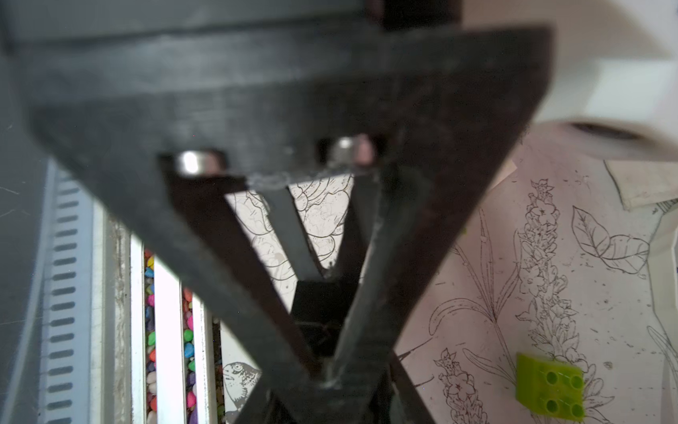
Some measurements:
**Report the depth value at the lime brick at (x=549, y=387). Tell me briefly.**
Around 7.1 inches.

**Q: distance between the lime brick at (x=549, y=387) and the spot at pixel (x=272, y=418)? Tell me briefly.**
roughly 7.9 inches

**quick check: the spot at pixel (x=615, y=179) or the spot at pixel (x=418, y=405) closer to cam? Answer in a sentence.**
The spot at pixel (x=418, y=405) is the nearer one.

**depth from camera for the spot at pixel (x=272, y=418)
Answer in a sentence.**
It's roughly 2.7 inches from the lens.

